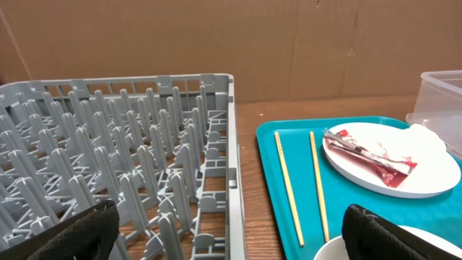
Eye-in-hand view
What's the remaining forward stroke to the teal tray @ column 432, row 214, in cm? Reply in plain English.
The teal tray @ column 432, row 214 lies ahead of the gripper tips, along the gripper axis, by 14.5 cm.
The small white dish @ column 434, row 178, left of the hand or right of it? Reply in plain English.
Relative to my fingers, the small white dish @ column 434, row 178 is on my right.
You're looking through the wrist camera. How would you move to aim straight at the teal tray @ column 432, row 214, in cm? Reply in plain English.
The alignment correction needed for the teal tray @ column 432, row 214 in the tool frame is 25.1 cm right and 14.9 cm down.
